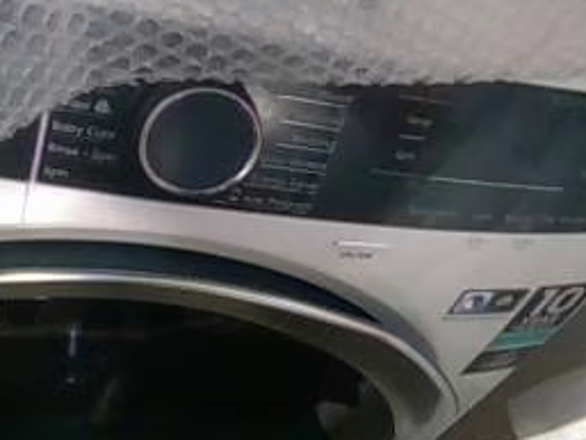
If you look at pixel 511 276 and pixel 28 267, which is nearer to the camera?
pixel 28 267

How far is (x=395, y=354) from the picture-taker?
0.48 m

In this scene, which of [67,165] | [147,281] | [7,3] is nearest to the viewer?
[7,3]

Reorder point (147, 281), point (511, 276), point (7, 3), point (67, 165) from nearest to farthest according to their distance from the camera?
point (7, 3) → point (67, 165) → point (147, 281) → point (511, 276)

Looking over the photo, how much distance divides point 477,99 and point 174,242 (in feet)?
0.47

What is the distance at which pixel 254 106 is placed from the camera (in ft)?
1.11

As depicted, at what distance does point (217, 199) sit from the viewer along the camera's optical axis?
38.3 cm

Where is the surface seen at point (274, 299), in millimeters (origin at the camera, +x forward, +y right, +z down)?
(432, -9, 38)

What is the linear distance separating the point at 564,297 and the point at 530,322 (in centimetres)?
2.5

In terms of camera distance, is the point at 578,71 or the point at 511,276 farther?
the point at 511,276

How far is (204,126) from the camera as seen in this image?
339 millimetres

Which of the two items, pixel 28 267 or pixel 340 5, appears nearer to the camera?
pixel 340 5

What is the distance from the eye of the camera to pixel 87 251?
0.39 metres

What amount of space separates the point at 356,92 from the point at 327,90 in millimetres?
14

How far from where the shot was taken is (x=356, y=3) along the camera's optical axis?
29.3cm

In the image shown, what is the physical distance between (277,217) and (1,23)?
0.537 feet

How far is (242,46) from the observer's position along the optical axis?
30.7 cm

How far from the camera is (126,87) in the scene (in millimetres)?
318

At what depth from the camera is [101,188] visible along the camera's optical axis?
36.0 cm

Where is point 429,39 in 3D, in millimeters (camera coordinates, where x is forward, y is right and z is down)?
(310, 46, -60)

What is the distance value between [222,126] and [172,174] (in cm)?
3.0

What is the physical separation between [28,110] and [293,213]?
0.439ft

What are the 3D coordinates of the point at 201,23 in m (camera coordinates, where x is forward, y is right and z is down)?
(0.295, -0.030, -0.064)
